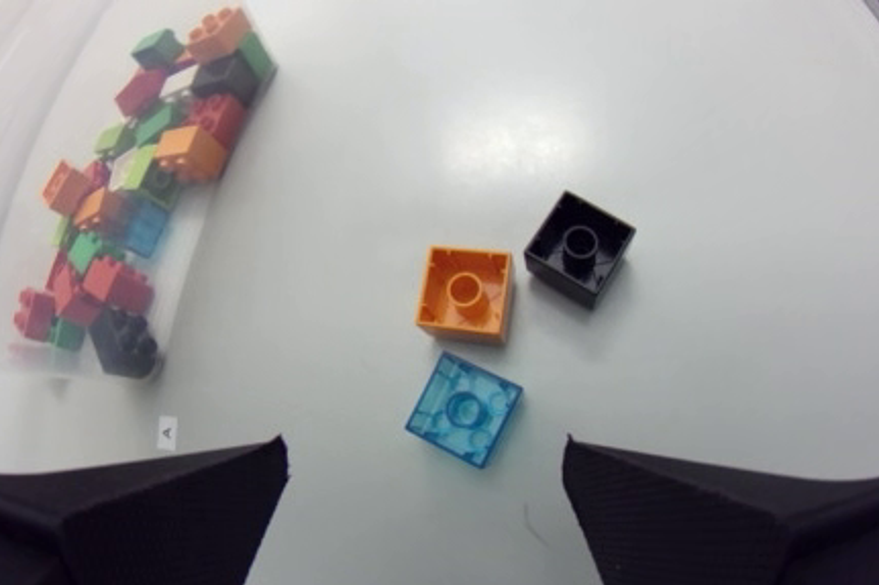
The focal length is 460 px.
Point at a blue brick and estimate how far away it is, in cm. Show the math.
Position in the image: (463, 408)
Edges: (442, 452), (483, 370)
Span in pixels = √((483 - 442)² + (452 - 370)²) = 92 px
Physical span ≈ 3.3 cm
Distance = focal length × physical span / span in pixels = 460 × 3.3 / 92 = 16.5 cm
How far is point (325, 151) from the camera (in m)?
0.23
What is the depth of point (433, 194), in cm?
20.7
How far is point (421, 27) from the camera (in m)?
0.24
